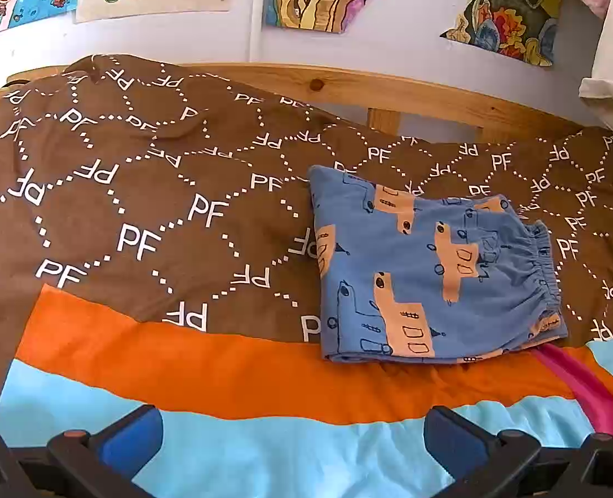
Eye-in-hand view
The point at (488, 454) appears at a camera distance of 8.8 cm.
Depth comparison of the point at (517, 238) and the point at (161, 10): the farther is the point at (161, 10).
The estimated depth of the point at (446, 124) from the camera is 61.7 cm.
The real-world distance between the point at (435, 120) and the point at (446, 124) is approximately 2.0 cm.
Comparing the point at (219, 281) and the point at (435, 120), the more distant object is the point at (435, 120).
